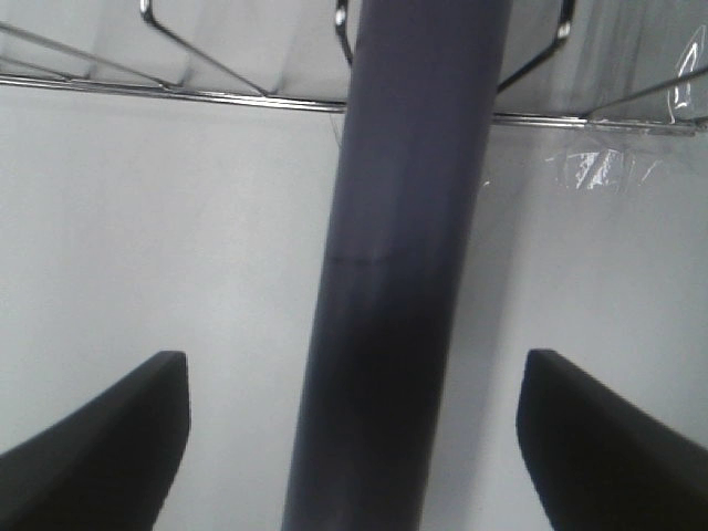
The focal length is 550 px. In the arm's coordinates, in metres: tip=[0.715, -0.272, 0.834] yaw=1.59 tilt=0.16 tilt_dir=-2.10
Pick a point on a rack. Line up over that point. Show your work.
Rack: at (251, 94)
Where the gripper would land: (355, 390)
Gap right in the image ≈ -0.051 m
Gap up in the image ≈ 0.060 m
Image right, in the arm's axes = (cos(yaw), sin(yaw)) = (cos(1.59), sin(1.59)) = (-0.019, 1.000)
Image up, in the arm's axes = (-sin(yaw), cos(yaw)) = (-1.000, -0.019)
Move = gap right · image right + gap up · image up = -0.051 · (-0.019, 1.000) + 0.060 · (-1.000, -0.019) = (-0.059, -0.052) m
New position = tip + move = (0.715, -0.272) + (-0.059, -0.052) = (0.656, -0.324) m
Distance to move = √((-0.059)² + (-0.052)²) = 0.079 m
Lined up before moving (within 0.02 m)? 0.079 ≥ 0.02, so no
